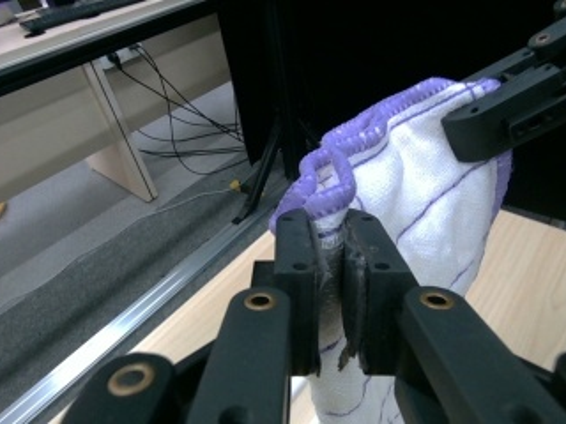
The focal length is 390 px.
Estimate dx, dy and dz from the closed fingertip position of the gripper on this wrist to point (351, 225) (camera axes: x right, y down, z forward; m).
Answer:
(0.005, -0.004, -0.016)

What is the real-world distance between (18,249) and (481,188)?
185.0 cm

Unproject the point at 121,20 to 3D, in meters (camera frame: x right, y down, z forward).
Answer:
(-0.425, -0.506, 1.017)

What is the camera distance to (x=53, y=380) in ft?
3.596

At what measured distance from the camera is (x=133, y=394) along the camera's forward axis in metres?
0.054

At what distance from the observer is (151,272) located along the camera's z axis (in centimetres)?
138.9

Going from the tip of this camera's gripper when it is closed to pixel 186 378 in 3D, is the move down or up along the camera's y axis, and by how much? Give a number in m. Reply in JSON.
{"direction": "down", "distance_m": 0.020}

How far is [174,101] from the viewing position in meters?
1.627

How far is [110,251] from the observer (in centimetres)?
150.2

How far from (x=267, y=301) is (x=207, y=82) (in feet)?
5.884

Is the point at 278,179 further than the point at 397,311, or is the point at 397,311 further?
the point at 278,179

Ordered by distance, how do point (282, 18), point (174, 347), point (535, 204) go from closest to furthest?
point (174, 347) → point (535, 204) → point (282, 18)

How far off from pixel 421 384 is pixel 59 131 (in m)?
1.534

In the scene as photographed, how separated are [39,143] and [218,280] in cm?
114.2

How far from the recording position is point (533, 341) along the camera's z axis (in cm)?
37.2

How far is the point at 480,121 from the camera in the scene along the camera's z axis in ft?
0.443

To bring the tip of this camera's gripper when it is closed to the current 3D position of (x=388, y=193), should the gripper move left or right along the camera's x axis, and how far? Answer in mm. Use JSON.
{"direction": "right", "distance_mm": 24}

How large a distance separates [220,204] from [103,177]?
2.309 ft

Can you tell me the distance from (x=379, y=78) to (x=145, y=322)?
1047 mm

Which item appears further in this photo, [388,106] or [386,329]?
[388,106]

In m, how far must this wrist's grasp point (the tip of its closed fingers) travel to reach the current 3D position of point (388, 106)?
0.066

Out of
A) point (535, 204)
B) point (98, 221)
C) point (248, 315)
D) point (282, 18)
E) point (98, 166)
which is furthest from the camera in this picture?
point (98, 166)

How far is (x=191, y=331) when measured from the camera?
0.443m

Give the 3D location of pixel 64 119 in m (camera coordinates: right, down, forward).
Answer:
(-0.752, -0.320, 1.338)

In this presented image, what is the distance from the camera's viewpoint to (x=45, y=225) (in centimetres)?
169.2

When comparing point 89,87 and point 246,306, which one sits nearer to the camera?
point 246,306

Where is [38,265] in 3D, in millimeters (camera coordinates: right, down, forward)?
(-941, 208, 1494)
